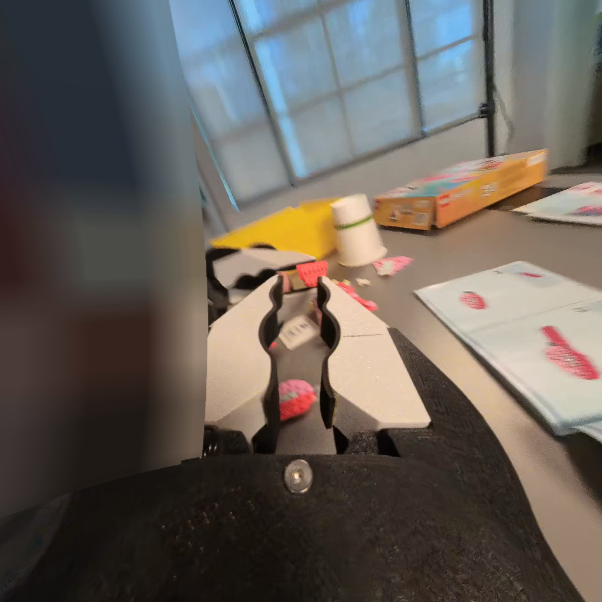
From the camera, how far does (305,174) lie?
2.879 meters

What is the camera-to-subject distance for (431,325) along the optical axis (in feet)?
0.856

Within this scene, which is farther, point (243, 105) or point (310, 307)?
point (243, 105)

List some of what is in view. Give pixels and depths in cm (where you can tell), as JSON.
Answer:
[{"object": "yellow box", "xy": [286, 228], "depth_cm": 50.4}, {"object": "orange box", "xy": [462, 195], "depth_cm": 46.0}, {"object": "red plate", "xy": [311, 272]}, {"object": "upturned white paper cup", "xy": [356, 231], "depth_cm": 43.6}, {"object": "open instruction booklet", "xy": [521, 325], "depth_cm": 21.7}]

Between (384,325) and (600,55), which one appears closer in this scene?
(384,325)

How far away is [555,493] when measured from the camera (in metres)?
0.128

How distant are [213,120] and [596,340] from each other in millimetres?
3275

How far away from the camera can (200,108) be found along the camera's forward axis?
100.85 inches

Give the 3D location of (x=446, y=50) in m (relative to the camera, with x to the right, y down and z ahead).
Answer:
(1.453, -2.496, 2.515)

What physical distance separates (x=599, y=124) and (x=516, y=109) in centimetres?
74.0

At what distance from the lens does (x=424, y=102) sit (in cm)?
268.2

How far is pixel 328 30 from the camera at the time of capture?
2.384 m

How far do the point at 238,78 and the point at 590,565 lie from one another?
11.117 feet

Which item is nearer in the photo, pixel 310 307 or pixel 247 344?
pixel 247 344

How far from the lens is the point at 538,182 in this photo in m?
0.505

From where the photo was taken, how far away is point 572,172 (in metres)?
2.458

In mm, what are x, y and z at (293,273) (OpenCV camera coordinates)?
(-5, -18, 170)

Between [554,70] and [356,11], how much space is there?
1.950 meters
